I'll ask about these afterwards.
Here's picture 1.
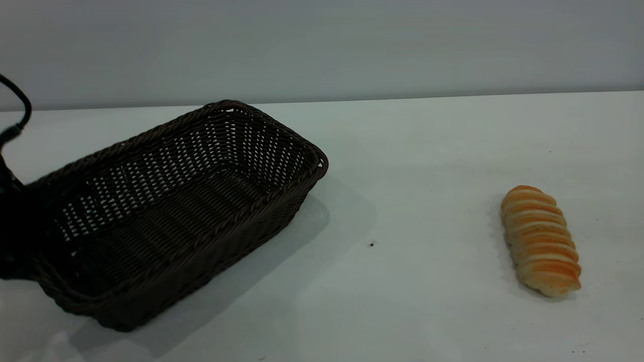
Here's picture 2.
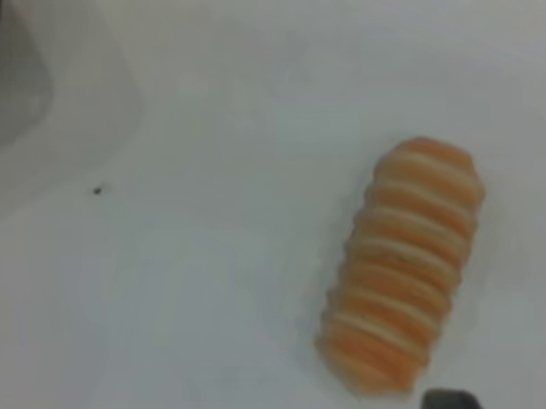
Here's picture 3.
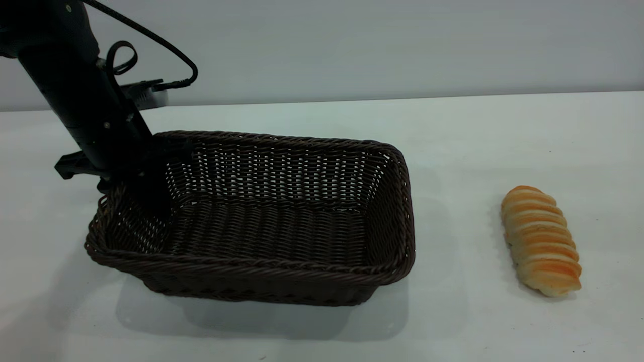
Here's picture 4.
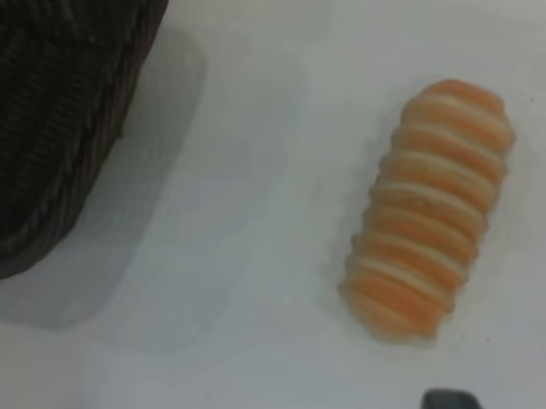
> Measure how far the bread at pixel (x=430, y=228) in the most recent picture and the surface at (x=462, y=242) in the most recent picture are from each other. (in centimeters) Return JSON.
{"result_cm": 1.8}
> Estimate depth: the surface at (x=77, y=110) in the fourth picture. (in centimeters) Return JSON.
{"result_cm": 48.9}
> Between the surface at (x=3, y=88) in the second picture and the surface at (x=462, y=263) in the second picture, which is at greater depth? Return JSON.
{"result": "surface at (x=3, y=88) in the second picture"}
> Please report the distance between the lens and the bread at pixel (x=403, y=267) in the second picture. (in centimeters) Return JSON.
{"result_cm": 41.9}
